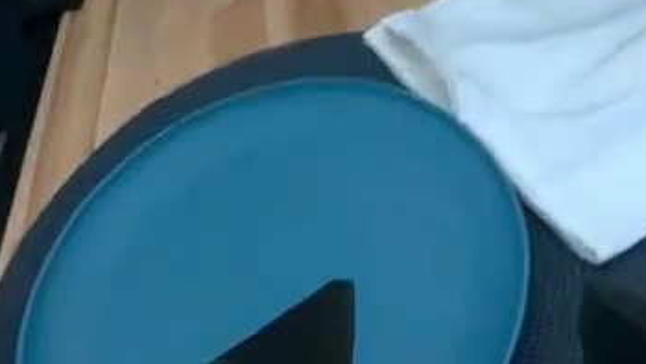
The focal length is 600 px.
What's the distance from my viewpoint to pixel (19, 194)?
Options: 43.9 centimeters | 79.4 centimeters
43.9 centimeters
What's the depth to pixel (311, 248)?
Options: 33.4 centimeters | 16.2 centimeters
33.4 centimeters
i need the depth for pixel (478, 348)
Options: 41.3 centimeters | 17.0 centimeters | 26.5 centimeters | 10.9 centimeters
26.5 centimeters
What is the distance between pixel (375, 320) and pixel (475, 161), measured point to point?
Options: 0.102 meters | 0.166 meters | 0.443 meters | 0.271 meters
0.102 meters
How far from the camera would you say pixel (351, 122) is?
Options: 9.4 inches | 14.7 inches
14.7 inches
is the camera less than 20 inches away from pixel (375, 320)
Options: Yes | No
Yes
